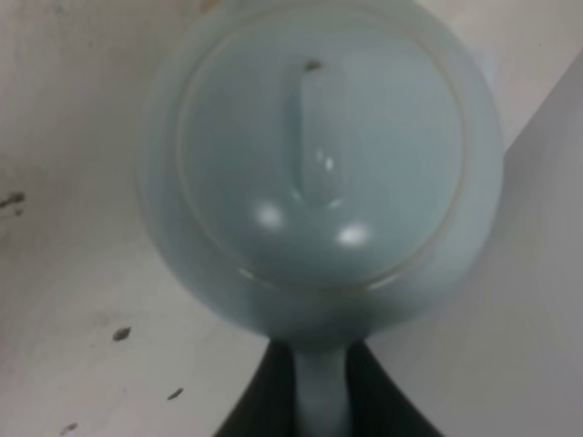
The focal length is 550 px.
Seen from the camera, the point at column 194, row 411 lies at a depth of 40cm.
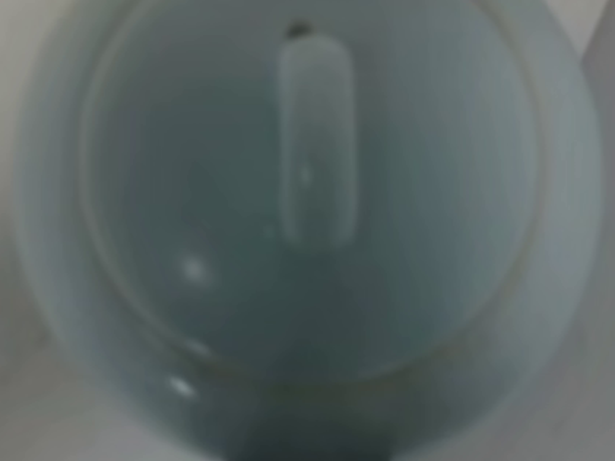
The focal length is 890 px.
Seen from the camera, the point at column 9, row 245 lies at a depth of 20cm.
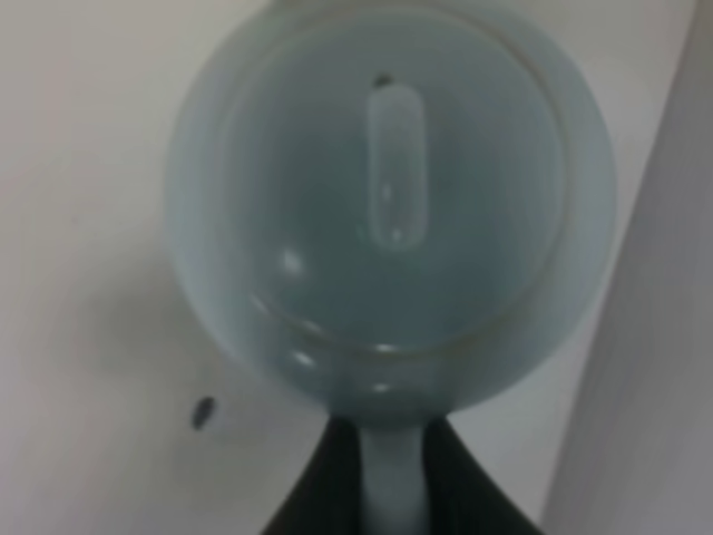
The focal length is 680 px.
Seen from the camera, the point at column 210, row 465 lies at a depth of 24cm.
